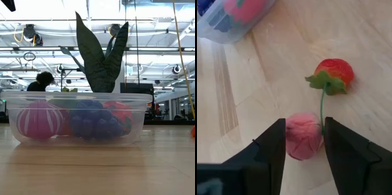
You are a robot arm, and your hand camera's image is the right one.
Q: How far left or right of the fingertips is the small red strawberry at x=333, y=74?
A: With respect to the gripper tips, the lateral displacement of the small red strawberry at x=333, y=74 is 1.9 centimeters right.
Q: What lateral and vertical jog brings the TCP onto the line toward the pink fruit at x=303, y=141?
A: The lateral and vertical move bringing the gripper in line with the pink fruit at x=303, y=141 is 0.1 centimeters left and 0.6 centimeters down.
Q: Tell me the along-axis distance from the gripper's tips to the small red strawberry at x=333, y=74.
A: Looking down the gripper's axis, the fingertips are behind the small red strawberry at x=333, y=74 by 1.7 centimeters.
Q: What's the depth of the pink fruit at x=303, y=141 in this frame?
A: The pink fruit at x=303, y=141 is at a depth of 10.4 centimeters.
